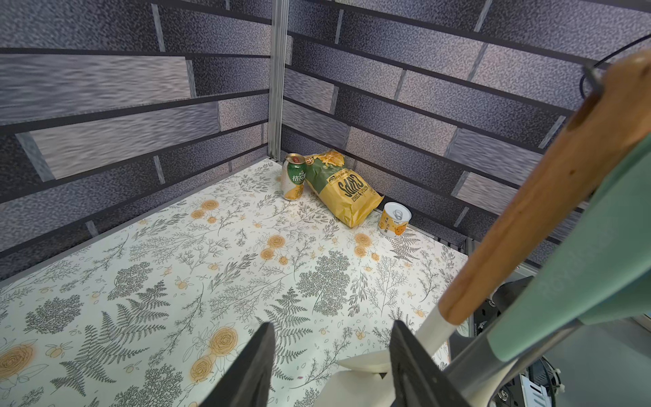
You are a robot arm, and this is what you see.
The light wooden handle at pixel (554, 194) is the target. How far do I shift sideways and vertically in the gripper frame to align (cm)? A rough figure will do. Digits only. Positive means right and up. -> [9, 5]
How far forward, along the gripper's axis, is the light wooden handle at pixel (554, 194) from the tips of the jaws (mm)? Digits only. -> 16
